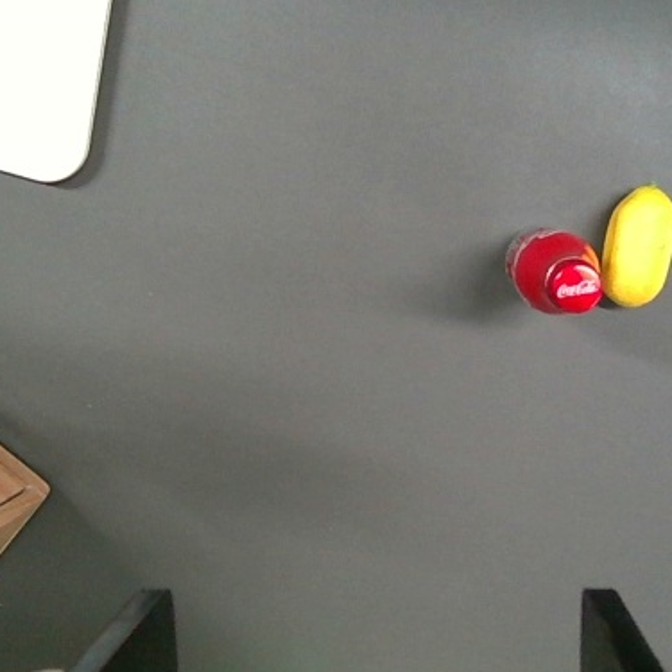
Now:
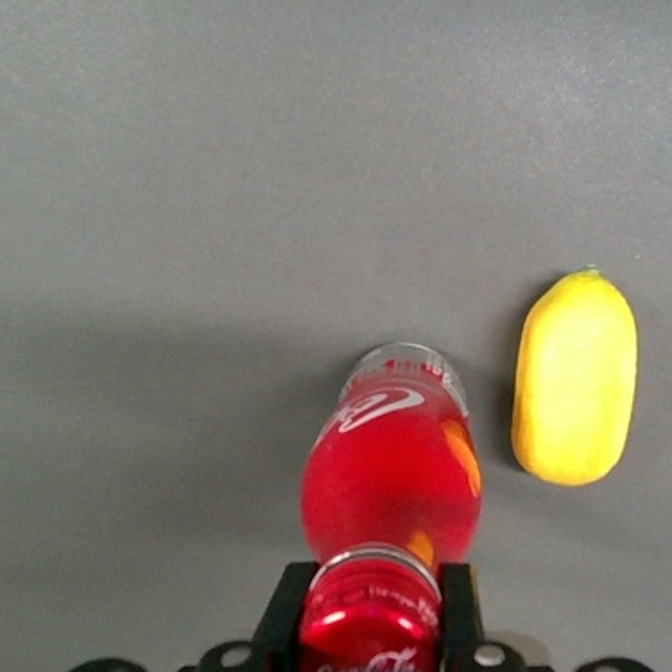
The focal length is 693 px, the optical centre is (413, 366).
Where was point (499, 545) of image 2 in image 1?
[584, 352]
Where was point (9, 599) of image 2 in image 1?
[288, 370]
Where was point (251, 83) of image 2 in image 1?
[468, 71]
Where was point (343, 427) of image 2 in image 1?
[541, 232]
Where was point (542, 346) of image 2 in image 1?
[623, 223]
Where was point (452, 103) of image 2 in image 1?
[580, 88]
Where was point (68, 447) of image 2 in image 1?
[337, 276]
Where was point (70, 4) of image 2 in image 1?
[373, 21]
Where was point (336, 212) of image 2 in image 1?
[508, 147]
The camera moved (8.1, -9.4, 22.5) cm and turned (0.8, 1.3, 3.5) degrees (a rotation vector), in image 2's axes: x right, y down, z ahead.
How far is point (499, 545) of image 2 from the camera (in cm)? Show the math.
Same point in image 1: (584, 352)
Lens distortion: small
With the camera's turn undone = (584, 352) rotated by (-0.8, -1.3, -3.5) degrees = (567, 352)
Shift in y = 352 - 545 = -193 px
Pixels from centre = 352 - 366 = -14 px
Depth = (focal length · move down - pixels from centre · move ahead) / shift = (693 · (-9.4) - (-14) · 22.5) / (-193) = (-6514.2 - (-315)) / (-193) = -6199.2 / (-193) = 32.1 cm
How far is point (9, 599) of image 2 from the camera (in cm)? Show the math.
Same point in image 1: (288, 370)
Lens distortion: small
With the camera's turn undone = (288, 370) rotated by (-0.8, -1.3, -3.5) degrees = (272, 388)
Shift in x = 272 - 9 = 263 px
Pixels from centre = 272 - 413 = -141 px
Depth = (focal length · move right - pixels from centre · move ahead) / shift = (693 · 8.1 - (-141) · 22.5) / 263 = (5613.3 - (-3172.5)) / 263 = 8785.8 / 263 = 33.4 cm
